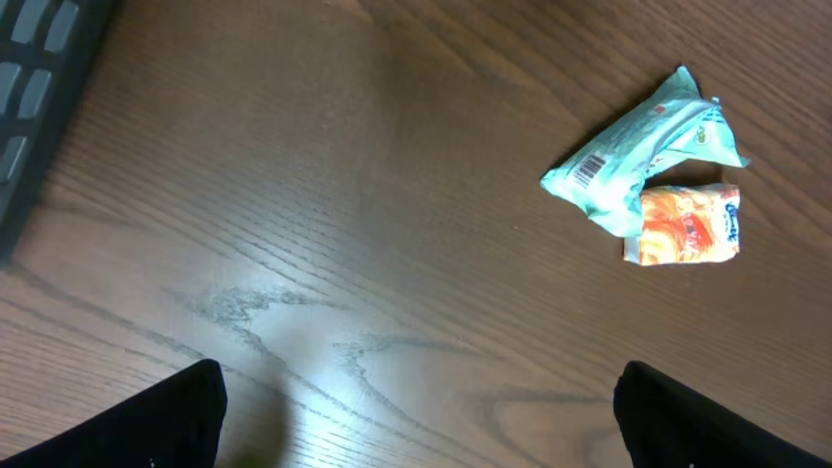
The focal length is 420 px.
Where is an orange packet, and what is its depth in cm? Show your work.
Pixel: (692, 220)
Endpoints: (644, 226), (737, 222)
Span in the image = √((737 - 644)² + (226 - 222)²) = 93 px
True span ≈ 6.7 cm
Depth = focal length · true span / span in the image = 420 · 6.7 / 93 = 30.3 cm
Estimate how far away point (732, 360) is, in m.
0.35
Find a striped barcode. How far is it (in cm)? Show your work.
Pixel: (593, 163)
Endpoints: (577, 183), (598, 156)
Span in the image = √((598 - 577)² + (183 - 156)²) = 34 px
True span ≈ 2.2 cm
Depth = focal length · true span / span in the image = 420 · 2.2 / 34 = 27.2 cm
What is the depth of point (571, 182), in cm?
28.5
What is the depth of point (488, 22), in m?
0.28
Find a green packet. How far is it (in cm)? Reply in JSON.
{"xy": [674, 130], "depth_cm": 26.1}
